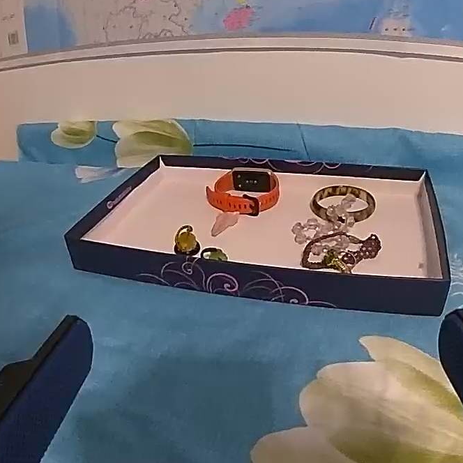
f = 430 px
Q: Compute the norm of the vector from the shallow dark blue box near x=359, y=291 to the orange watch near x=247, y=180. No need to be exact.
A: Approximately 21 cm.
Q: Do you think the shallow dark blue box near x=359, y=291 or the orange watch near x=247, y=180 is closer to the camera?
A: The shallow dark blue box.
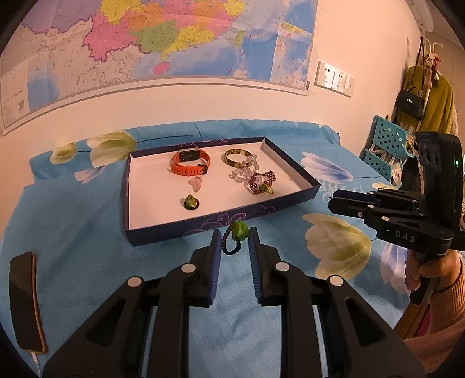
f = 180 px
Q: Compute the norm of the vector from the teal basket near x=383, y=137 to the orange watch near x=191, y=154. No need to be exact.
A: Approximately 102 cm.
Q: Do you think the teal basket near x=383, y=137 or the orange watch near x=191, y=154 is closer to the camera?
A: The orange watch.
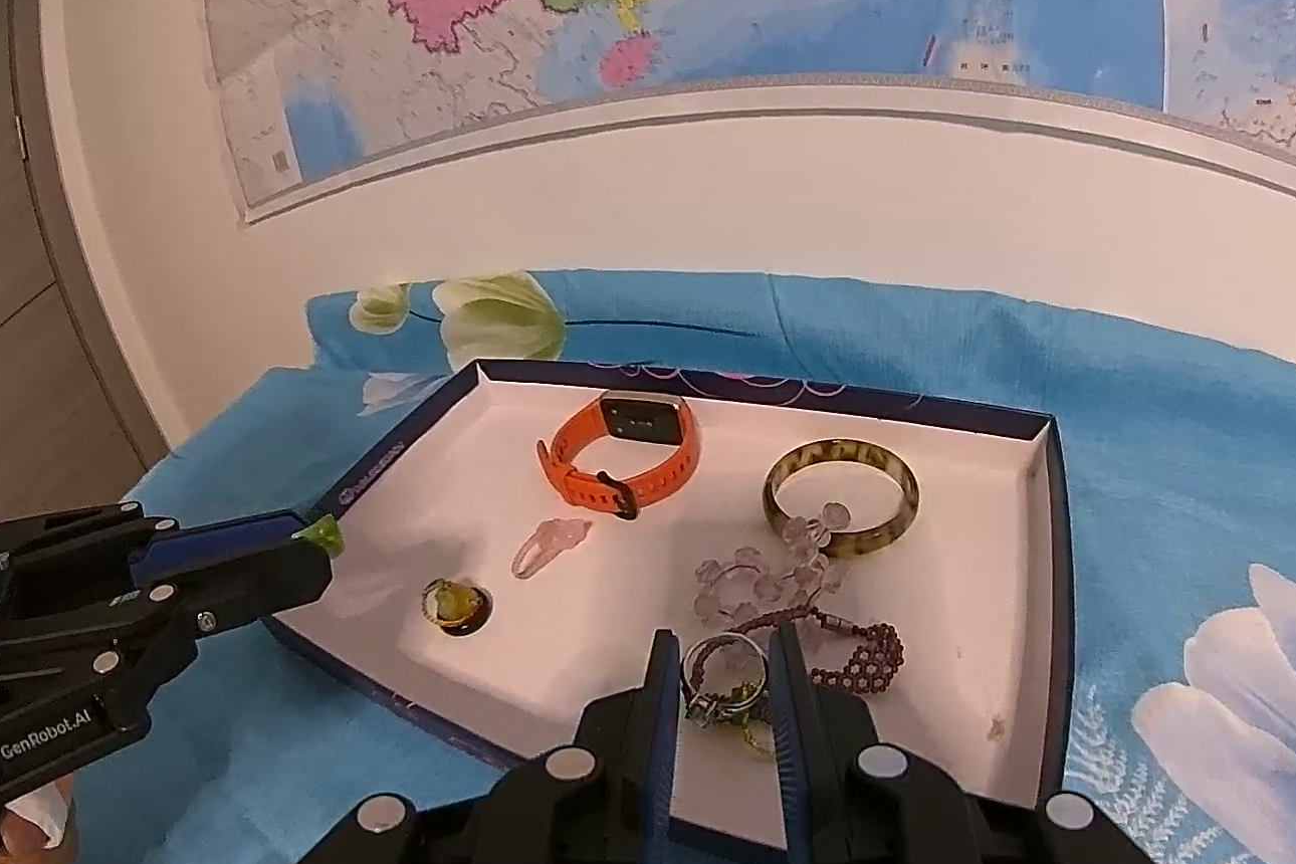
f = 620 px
Q: Compute the norm of the vector from the blue-flowered cloth near x=1205, y=447 to the orange watch near x=657, y=420. No need to be exact.
A: Approximately 28 cm.
